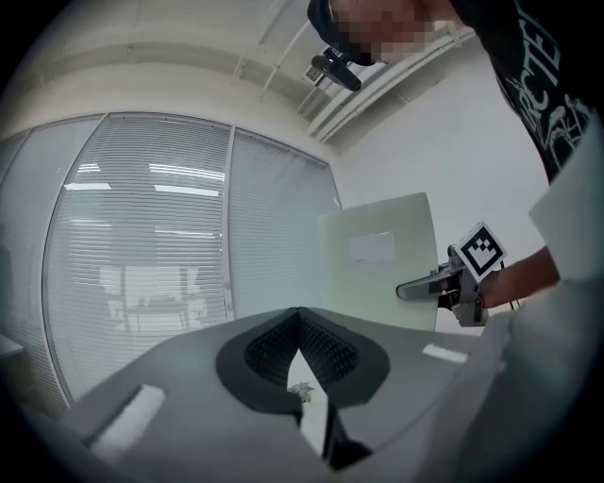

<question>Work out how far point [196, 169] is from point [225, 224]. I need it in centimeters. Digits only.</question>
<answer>40</answer>
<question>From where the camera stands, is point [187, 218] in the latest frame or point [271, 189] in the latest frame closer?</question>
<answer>point [187, 218] in the latest frame</answer>
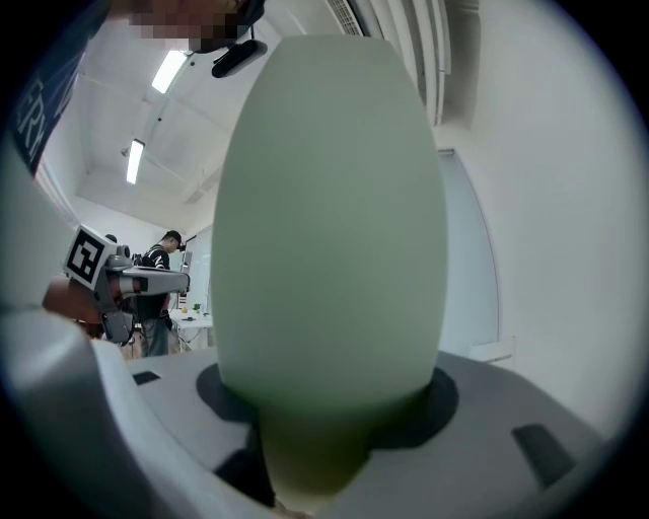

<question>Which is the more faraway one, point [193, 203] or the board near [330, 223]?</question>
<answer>point [193, 203]</answer>
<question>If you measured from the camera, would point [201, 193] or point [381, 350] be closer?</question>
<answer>point [381, 350]</answer>
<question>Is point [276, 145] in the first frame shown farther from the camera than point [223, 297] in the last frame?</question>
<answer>yes</answer>
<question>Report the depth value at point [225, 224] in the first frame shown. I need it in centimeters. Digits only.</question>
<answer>71</answer>
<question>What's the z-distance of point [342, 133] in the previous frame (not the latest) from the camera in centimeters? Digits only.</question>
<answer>183</answer>
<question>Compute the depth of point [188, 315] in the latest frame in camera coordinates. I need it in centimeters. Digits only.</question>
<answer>153</answer>
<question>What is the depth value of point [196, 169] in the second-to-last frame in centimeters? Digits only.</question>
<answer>68</answer>
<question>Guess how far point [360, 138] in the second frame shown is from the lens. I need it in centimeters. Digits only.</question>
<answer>4</answer>
